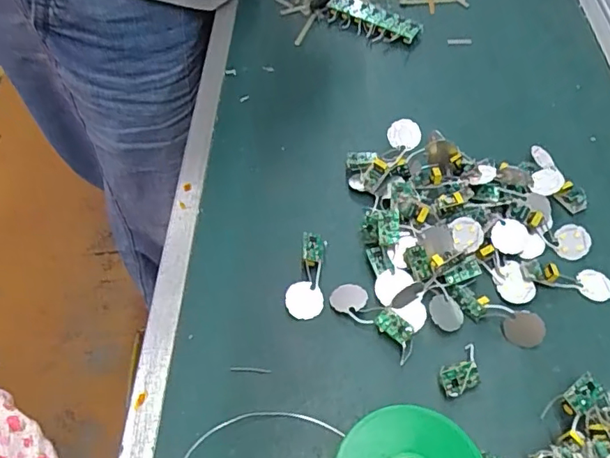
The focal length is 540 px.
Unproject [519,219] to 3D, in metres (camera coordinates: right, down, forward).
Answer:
(0.157, -0.007, 0.391)

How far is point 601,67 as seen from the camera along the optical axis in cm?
51.5

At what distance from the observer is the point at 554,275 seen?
367 millimetres

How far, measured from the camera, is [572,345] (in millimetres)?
349

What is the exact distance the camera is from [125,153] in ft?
2.04

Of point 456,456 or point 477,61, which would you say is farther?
point 477,61

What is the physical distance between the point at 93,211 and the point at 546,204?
1180mm

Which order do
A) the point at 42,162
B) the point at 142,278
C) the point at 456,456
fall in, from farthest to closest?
the point at 42,162 > the point at 142,278 > the point at 456,456

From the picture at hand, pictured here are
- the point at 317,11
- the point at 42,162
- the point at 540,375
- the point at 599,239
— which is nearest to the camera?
the point at 540,375

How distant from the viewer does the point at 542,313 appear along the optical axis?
1.187 ft

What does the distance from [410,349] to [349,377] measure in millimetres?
43

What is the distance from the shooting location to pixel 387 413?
0.26 m

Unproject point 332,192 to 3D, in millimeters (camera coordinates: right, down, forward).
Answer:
(22, -29, 430)

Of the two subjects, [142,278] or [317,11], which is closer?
[317,11]

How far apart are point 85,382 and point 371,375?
93.0 centimetres

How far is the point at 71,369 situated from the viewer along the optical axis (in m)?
1.13

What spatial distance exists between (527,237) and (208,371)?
24.2 centimetres

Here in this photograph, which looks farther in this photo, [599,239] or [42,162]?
[42,162]

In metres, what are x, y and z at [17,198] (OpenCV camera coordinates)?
(-0.788, -0.083, 1.505)

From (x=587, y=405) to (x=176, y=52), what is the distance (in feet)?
1.59

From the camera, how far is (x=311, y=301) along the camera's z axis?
36.6 centimetres

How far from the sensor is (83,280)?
1270mm

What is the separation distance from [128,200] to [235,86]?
11.23 inches
